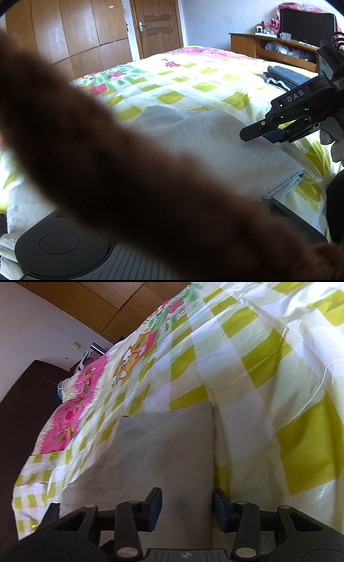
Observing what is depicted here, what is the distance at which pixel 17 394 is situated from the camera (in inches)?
45.31

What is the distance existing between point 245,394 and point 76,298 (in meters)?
2.528

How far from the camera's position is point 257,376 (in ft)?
0.586

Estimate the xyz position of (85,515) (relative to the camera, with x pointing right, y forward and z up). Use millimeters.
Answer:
(-39, 75, -39)

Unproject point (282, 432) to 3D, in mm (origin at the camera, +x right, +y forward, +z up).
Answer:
(80, 131, -6)

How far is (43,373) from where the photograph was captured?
1.360 meters

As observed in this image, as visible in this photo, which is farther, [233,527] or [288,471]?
[288,471]

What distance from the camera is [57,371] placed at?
1.440 meters

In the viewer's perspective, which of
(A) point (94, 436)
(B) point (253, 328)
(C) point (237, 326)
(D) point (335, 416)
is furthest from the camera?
(A) point (94, 436)

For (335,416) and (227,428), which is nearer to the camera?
(335,416)

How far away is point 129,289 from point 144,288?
6.40 inches

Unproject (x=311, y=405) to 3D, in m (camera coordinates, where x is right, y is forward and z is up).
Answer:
(0.098, 0.118, 0.015)

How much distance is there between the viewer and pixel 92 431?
60.0cm

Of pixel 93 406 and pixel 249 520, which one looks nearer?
pixel 249 520

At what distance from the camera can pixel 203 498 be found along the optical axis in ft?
0.432

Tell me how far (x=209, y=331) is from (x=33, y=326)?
7.088ft

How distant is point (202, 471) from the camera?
0.150 m

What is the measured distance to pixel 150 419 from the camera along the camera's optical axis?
0.247 meters

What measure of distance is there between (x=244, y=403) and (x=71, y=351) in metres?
2.112

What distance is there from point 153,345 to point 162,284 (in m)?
1.765

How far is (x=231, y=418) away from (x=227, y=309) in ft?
0.779

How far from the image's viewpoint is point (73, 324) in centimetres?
200.9

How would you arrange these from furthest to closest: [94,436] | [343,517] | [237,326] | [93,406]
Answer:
[93,406]
[94,436]
[237,326]
[343,517]
